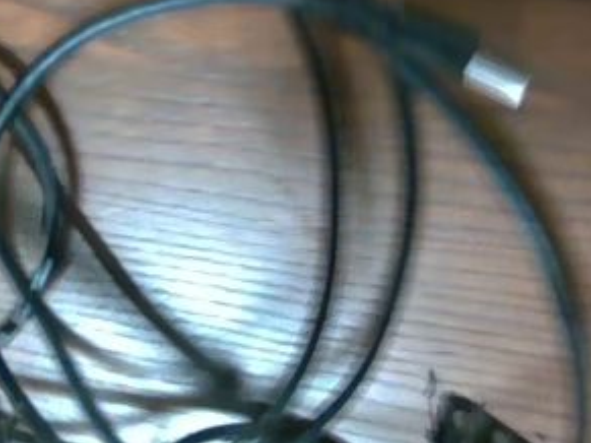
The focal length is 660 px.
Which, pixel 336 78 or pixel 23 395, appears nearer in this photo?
pixel 336 78

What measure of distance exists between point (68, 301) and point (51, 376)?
2.5cm

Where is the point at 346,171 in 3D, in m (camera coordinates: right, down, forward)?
(0.012, -0.012, 0.169)

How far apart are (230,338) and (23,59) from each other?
0.311 feet

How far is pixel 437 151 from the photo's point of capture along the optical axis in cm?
16.6

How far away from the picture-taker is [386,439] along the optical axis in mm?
183

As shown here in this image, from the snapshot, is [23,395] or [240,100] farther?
[23,395]

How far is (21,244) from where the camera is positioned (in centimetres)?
18.2

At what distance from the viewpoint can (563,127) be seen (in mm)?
162

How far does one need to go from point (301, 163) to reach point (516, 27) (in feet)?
0.190

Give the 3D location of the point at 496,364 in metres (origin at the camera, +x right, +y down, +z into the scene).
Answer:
(0.050, 0.036, 0.176)

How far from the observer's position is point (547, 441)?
0.587ft

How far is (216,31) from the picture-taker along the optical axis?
0.539 feet

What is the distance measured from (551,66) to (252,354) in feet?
0.337

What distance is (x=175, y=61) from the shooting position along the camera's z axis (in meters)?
0.167

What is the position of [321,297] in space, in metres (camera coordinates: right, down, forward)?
(0.006, 0.020, 0.176)

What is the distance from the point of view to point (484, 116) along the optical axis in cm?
16.3

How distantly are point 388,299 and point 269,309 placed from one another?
3.1 cm

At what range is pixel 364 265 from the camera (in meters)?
0.173

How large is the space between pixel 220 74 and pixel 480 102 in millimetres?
63

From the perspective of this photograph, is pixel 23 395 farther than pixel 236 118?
Yes
